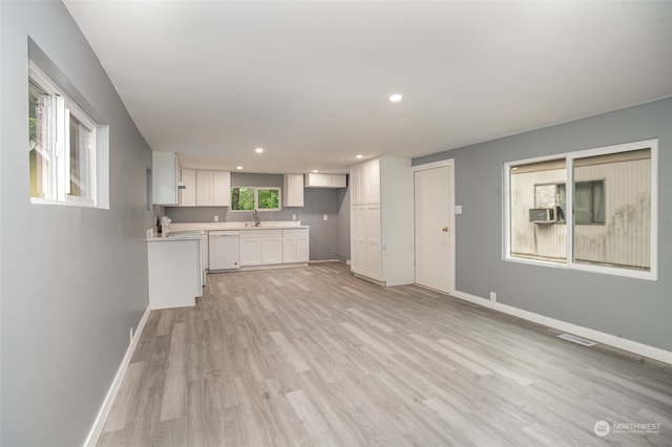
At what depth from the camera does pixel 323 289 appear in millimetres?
5816

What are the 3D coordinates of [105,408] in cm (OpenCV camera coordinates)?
(-149, 119, 215)

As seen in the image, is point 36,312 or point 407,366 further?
point 407,366

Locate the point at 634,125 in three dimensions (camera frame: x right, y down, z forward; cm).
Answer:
(280, -92, 312)

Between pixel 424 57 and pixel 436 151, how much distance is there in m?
3.44

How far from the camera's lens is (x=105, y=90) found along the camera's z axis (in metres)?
2.35

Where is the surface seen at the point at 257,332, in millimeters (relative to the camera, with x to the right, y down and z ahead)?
(-870, 1208, 3701)

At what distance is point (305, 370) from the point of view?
2775mm

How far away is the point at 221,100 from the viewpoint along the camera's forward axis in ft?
9.50

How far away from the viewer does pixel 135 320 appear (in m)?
3.41

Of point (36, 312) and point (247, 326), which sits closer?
point (36, 312)

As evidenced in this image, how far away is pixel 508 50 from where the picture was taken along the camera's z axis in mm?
2070

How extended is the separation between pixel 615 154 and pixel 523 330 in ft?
6.66

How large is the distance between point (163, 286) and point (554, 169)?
5215 millimetres

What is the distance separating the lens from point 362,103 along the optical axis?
301 centimetres

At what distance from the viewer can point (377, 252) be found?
6.00 meters

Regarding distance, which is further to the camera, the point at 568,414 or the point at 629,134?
the point at 629,134

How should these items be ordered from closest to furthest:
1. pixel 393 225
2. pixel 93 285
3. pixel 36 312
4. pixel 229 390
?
1. pixel 36 312
2. pixel 93 285
3. pixel 229 390
4. pixel 393 225

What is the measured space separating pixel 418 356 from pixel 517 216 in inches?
95.4

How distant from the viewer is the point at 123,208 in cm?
292

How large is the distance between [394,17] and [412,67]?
633 mm

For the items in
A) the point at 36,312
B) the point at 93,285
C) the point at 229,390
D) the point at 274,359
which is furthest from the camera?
the point at 274,359

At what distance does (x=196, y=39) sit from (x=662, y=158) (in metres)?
3.85
